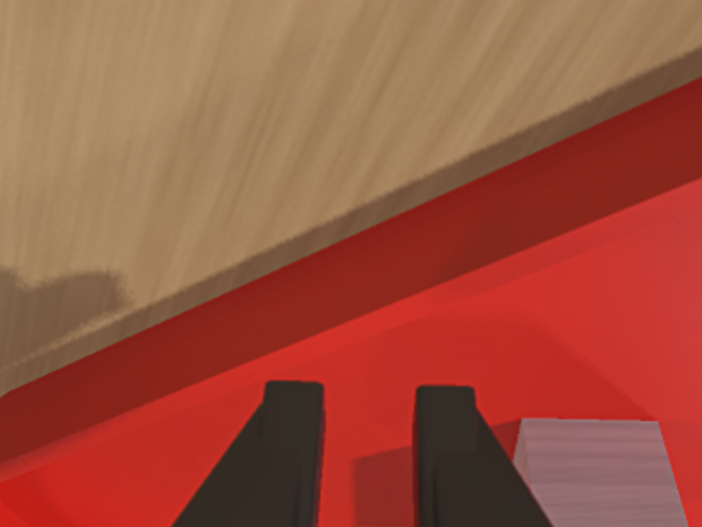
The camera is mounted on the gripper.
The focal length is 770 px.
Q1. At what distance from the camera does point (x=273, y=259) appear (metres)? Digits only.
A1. 0.159

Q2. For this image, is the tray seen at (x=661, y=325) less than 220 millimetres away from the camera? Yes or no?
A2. Yes

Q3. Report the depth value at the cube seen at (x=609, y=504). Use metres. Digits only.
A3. 0.165

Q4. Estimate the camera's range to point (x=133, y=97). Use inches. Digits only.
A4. 5.4

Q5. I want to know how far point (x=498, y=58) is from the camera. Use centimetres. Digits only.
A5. 12.8

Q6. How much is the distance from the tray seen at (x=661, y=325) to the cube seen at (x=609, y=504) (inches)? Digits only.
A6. 1.6

